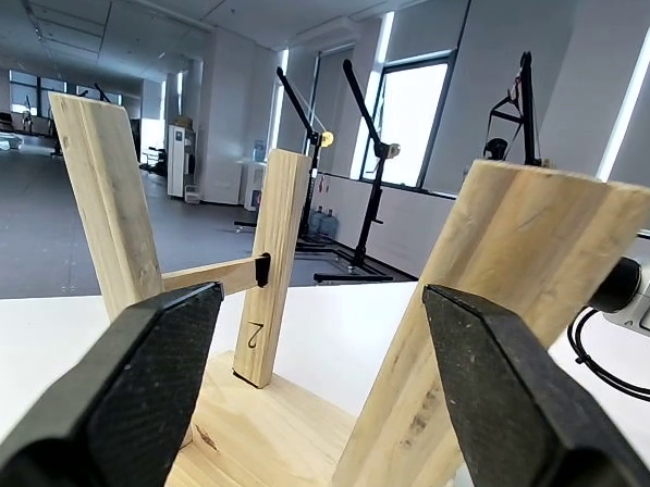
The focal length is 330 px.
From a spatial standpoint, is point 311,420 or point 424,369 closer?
point 424,369

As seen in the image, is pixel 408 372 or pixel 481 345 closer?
pixel 481 345

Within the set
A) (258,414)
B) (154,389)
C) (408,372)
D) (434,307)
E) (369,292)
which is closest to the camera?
(154,389)

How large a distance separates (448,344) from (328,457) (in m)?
0.20

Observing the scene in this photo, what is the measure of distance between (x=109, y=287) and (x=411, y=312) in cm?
13.6

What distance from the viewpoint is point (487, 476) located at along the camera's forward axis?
0.197ft

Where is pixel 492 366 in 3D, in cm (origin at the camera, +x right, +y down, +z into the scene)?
(3.3, 2.4, 6.2)

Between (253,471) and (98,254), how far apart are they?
0.17 metres

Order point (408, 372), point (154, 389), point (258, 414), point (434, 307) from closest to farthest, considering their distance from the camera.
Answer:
point (154, 389) < point (434, 307) < point (408, 372) < point (258, 414)

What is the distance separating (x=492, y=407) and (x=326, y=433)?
0.23 meters

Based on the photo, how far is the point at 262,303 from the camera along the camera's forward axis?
11.23 inches

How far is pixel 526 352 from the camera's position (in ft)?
0.20

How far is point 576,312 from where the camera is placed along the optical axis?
9.7 cm

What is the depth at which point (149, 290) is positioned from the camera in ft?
0.50

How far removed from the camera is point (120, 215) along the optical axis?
141 millimetres

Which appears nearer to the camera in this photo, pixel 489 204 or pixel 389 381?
pixel 489 204

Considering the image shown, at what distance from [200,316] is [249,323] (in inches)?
8.53

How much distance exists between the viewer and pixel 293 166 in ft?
0.81

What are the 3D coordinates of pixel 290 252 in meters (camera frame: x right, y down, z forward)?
(-0.029, 0.008, 0.277)

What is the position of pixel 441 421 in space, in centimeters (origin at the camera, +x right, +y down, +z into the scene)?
(4.2, 6.4, 11.4)

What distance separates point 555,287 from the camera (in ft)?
0.31

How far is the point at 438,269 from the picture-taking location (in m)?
0.11

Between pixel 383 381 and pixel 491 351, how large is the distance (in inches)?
2.91
